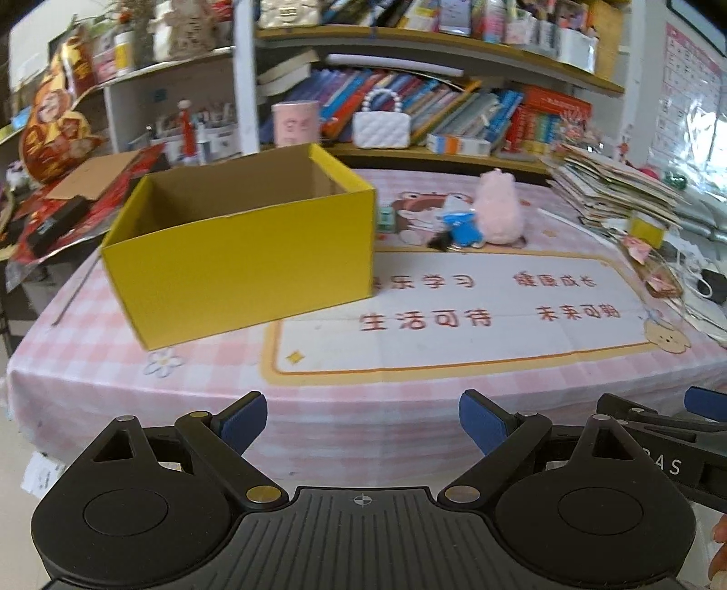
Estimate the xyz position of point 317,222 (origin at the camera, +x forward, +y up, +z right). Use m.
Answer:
(0.278, 0.077, -0.040)

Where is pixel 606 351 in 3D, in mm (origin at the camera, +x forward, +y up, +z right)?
(307, -43, 269)

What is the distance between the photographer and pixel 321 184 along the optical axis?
434mm

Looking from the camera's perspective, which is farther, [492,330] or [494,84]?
[494,84]

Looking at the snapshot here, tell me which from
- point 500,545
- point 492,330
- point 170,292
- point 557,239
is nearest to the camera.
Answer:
point 500,545

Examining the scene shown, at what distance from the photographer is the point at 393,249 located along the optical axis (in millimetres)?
440

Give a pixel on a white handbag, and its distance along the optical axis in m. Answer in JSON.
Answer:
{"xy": [380, 127], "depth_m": 0.680}

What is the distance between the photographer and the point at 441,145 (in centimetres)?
70.7

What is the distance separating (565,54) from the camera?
1.680 ft

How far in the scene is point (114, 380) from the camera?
25.7 centimetres

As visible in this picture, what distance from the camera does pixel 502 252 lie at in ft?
1.487

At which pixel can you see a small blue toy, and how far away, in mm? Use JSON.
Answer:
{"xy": [461, 225], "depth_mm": 439}

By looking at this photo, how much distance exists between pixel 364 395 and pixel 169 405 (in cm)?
17.7

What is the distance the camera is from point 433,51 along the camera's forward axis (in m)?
0.652

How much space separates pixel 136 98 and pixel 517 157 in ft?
3.634

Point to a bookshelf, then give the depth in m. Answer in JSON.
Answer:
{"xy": [455, 114], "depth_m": 0.712}

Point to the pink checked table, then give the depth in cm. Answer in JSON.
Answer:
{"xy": [91, 377], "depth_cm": 25.4}

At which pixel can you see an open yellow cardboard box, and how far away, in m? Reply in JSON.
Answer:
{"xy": [246, 259], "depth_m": 0.274}

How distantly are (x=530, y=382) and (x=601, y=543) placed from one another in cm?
26.5

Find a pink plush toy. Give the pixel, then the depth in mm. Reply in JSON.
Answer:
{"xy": [498, 207], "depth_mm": 428}

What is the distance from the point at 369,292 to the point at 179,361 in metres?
0.204

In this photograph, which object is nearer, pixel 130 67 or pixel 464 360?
pixel 464 360

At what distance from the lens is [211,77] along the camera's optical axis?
76.8 cm
